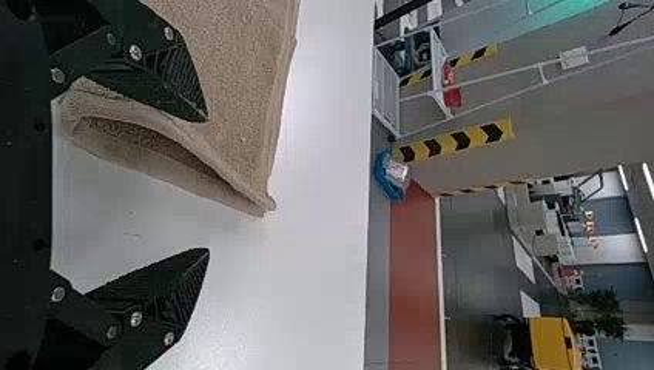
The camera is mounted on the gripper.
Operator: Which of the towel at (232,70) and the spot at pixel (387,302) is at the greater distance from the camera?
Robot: the spot at pixel (387,302)
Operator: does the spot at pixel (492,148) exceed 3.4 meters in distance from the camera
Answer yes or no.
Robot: no
